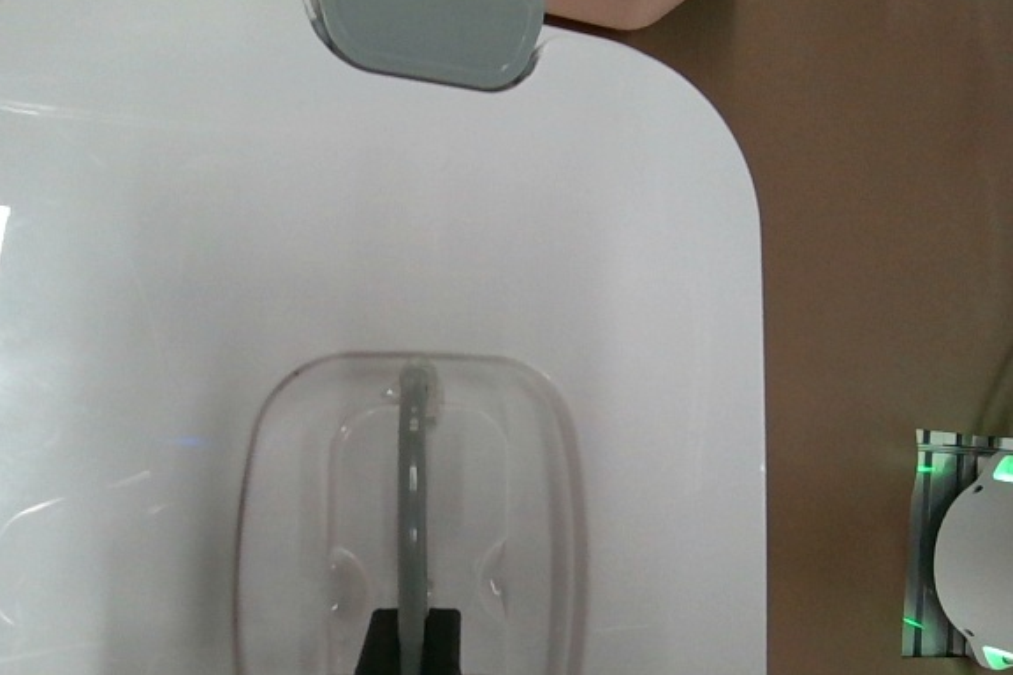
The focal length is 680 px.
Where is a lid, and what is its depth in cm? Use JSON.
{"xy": [152, 315], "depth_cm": 19.3}
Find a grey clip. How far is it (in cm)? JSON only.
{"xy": [426, 14], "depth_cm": 20.7}
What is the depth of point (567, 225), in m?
0.218
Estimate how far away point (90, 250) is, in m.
0.187
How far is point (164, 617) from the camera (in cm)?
18.5
